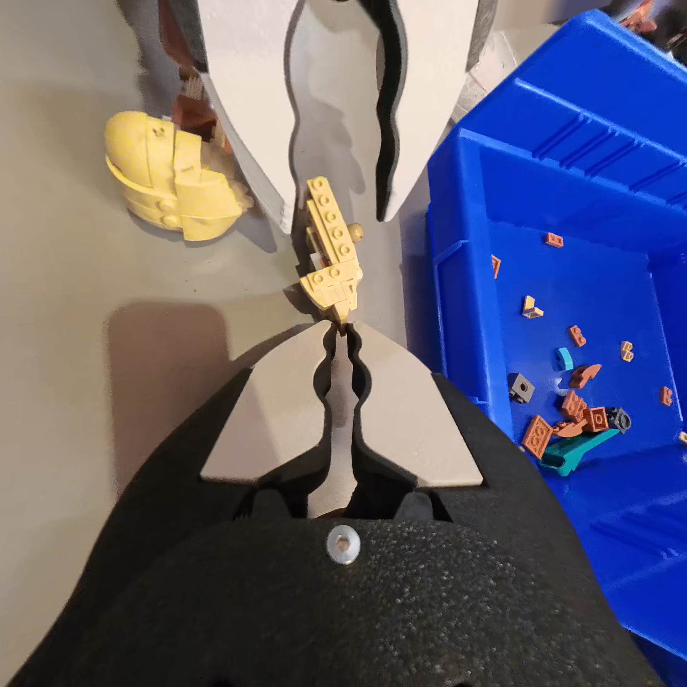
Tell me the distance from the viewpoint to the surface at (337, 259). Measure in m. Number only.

0.137

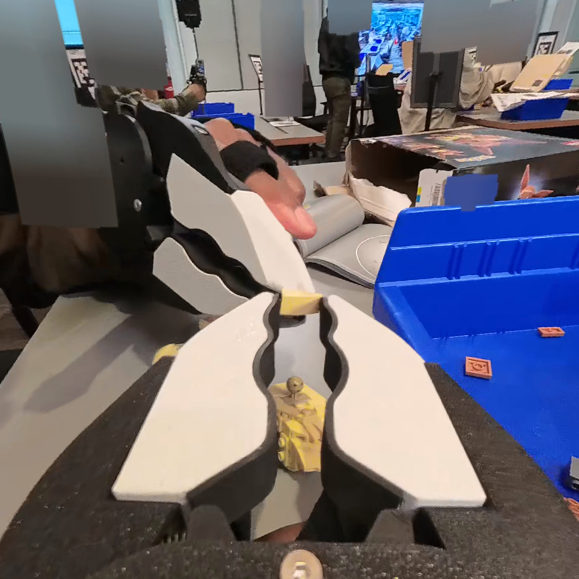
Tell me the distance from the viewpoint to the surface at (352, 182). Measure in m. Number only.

0.602

